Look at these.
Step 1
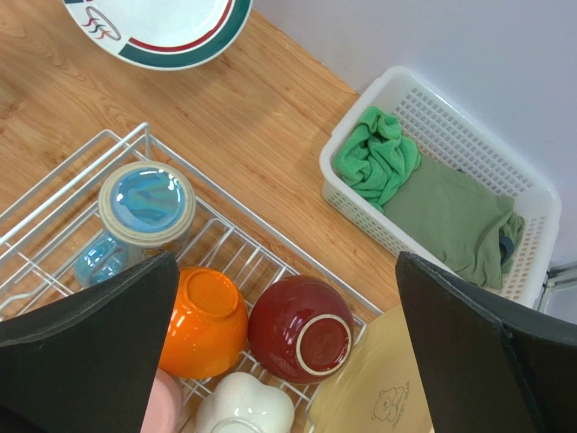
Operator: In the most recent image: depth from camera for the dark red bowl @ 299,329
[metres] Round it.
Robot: 0.37 metres
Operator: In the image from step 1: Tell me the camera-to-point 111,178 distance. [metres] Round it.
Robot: 0.34 metres
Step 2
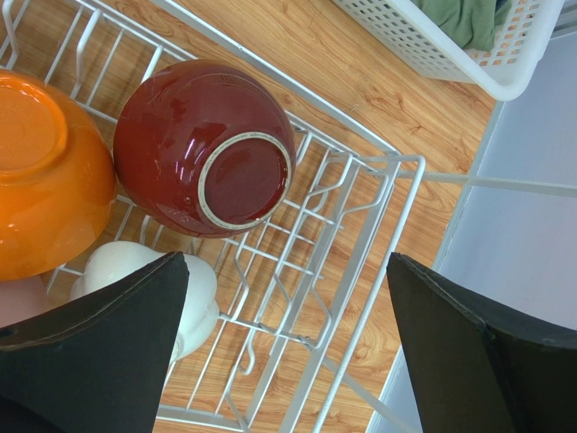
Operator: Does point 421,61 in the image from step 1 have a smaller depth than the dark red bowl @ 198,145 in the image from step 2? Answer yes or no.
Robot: No
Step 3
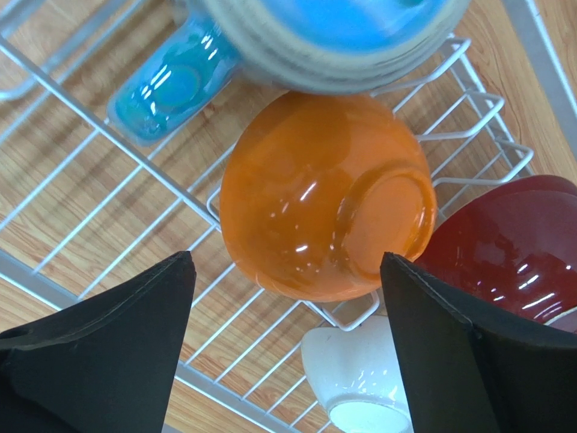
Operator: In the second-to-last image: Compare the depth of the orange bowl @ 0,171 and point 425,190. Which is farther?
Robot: Point 425,190
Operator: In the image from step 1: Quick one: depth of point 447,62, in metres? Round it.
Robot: 0.57 metres
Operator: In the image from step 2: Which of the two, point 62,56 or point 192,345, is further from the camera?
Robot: Point 62,56
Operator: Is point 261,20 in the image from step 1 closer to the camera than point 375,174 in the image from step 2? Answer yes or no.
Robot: No
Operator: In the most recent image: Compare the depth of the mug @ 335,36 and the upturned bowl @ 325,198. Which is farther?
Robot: The upturned bowl
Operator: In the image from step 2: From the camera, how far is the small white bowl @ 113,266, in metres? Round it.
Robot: 0.23 metres
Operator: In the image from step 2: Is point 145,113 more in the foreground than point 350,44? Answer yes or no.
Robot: Yes
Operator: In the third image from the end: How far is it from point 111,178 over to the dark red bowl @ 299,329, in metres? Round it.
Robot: 0.22 metres
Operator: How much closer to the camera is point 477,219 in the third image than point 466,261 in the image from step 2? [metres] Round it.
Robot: 0.32 metres
